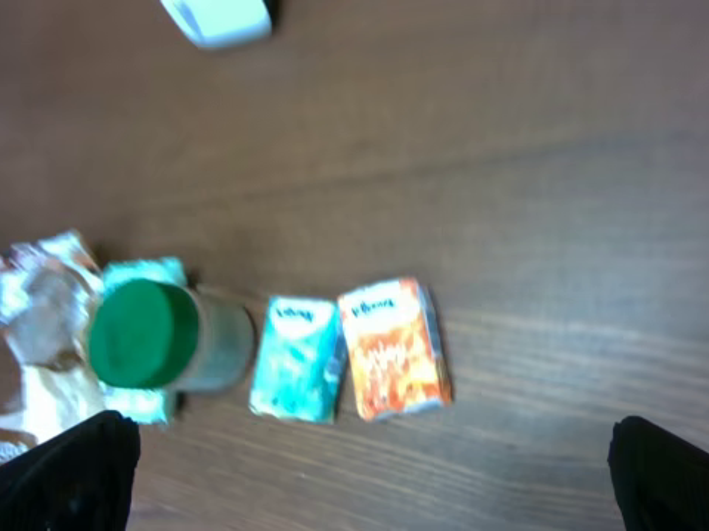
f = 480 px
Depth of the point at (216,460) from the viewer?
Looks like 340 mm.
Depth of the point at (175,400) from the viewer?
Looks like 354 mm.
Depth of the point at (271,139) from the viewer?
Looks like 393 mm.
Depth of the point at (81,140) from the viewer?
Looks like 495 mm.
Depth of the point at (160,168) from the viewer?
Looks like 438 mm.
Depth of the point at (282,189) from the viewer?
Looks like 376 mm.
